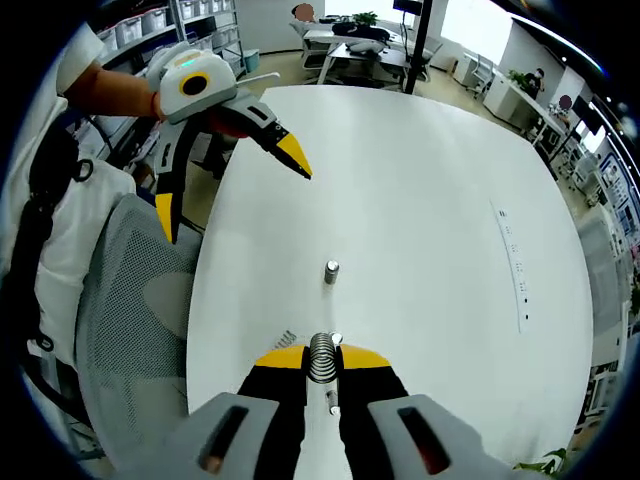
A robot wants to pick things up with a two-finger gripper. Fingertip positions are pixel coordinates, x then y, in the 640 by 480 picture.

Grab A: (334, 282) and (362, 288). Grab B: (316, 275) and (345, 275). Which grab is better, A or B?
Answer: B

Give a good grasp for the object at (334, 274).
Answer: [[316, 272], [345, 276]]

